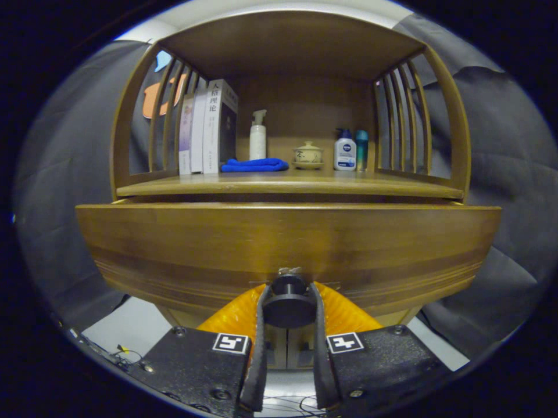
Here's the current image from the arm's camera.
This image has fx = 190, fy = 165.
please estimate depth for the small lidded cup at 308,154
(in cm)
43.9 centimetres.
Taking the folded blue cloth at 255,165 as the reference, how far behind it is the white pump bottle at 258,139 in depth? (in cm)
7.3 centimetres.
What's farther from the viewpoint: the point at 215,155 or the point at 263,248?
The point at 215,155.
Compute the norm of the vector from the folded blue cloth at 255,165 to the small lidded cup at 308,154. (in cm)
13.9 centimetres.
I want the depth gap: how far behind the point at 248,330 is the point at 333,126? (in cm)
40.3 centimetres.
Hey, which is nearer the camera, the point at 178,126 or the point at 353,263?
The point at 353,263.
